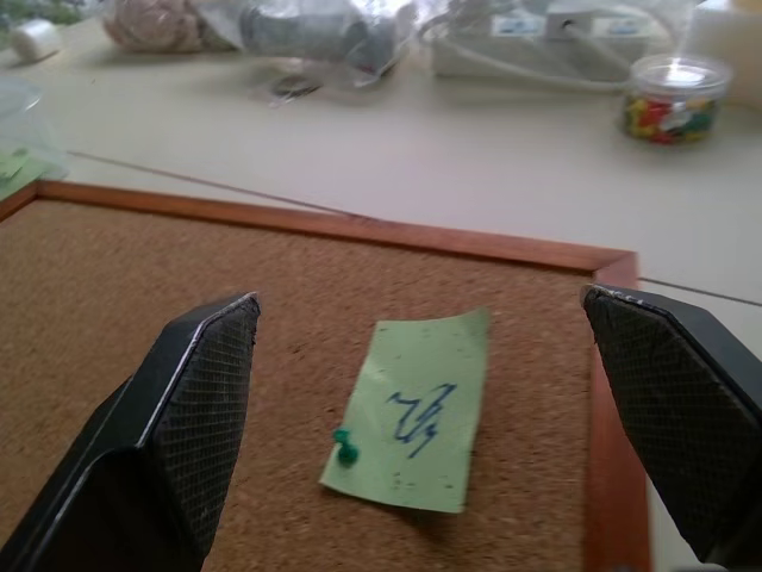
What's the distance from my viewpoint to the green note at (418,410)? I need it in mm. Roughly 173 millimeters.
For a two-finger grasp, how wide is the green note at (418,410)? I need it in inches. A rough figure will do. Roughly 2 inches.
